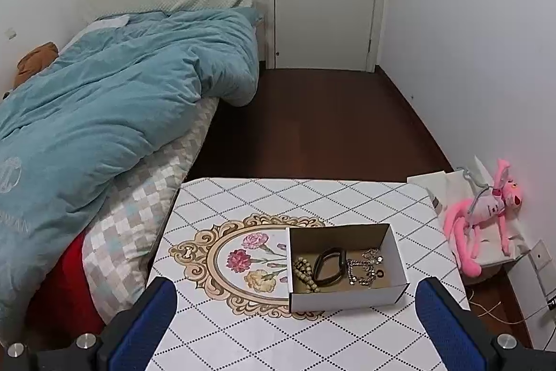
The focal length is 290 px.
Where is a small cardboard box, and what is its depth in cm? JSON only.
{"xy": [305, 243], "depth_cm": 49.4}
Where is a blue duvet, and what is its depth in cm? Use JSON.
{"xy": [70, 144], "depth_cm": 44.4}
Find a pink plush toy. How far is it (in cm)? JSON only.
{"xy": [491, 206], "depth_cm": 83.4}
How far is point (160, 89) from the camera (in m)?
0.639
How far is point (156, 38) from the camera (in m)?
1.107
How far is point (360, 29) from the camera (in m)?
2.064
